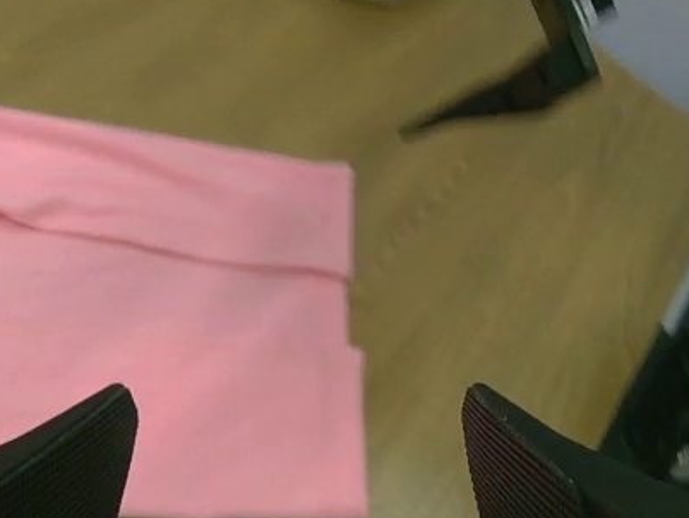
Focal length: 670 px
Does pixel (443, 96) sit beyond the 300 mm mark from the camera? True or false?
true
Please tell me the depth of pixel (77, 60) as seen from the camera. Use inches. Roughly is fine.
18 in
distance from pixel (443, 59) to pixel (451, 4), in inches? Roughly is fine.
3 in
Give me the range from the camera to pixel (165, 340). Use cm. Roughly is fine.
38 cm
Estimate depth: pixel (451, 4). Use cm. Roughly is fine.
64 cm
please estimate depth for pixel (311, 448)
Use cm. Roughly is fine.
37 cm
